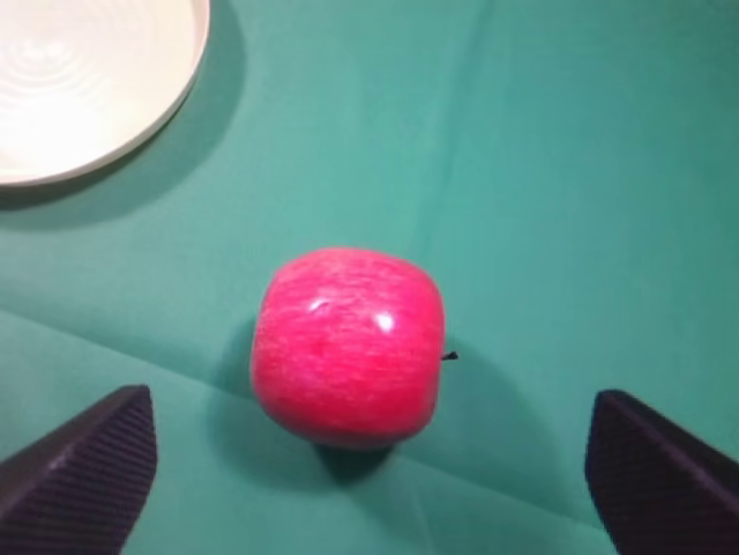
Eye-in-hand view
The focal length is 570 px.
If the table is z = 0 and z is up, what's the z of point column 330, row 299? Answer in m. 0.076 meters
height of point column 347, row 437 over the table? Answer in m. 0.058 meters
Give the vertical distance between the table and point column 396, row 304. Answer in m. 0.076 meters
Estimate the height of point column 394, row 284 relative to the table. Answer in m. 0.073 meters
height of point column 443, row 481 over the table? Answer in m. 0.000 meters
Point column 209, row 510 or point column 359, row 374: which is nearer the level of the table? point column 209, row 510
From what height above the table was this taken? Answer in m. 0.262 meters
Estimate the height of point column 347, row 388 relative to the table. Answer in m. 0.073 meters
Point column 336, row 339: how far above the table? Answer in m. 0.076 meters
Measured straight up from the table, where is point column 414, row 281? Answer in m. 0.069 meters
